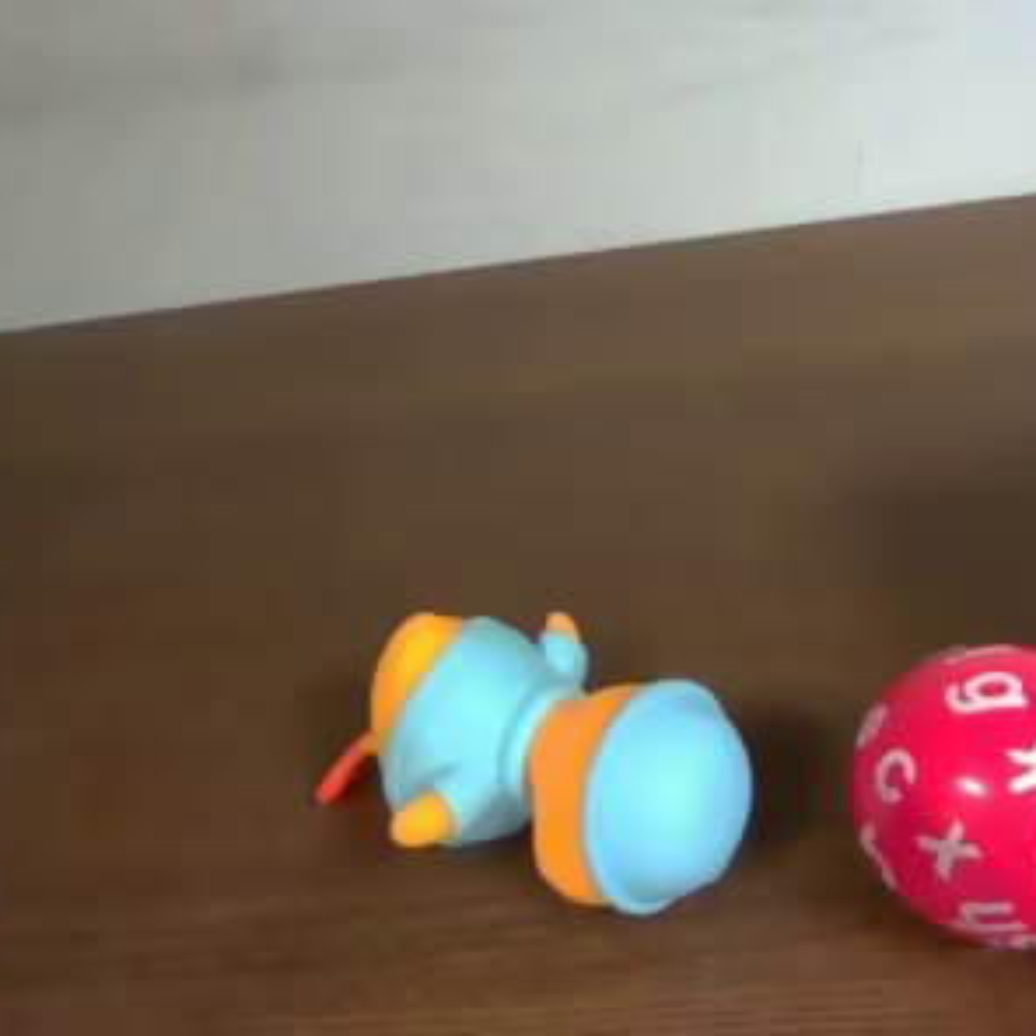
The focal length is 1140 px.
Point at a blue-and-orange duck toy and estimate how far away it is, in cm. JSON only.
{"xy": [614, 768], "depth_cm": 25.3}
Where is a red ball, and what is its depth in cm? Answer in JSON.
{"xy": [974, 733], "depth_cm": 23.7}
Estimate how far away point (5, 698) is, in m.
0.376
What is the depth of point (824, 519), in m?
0.389
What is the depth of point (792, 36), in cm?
56.5
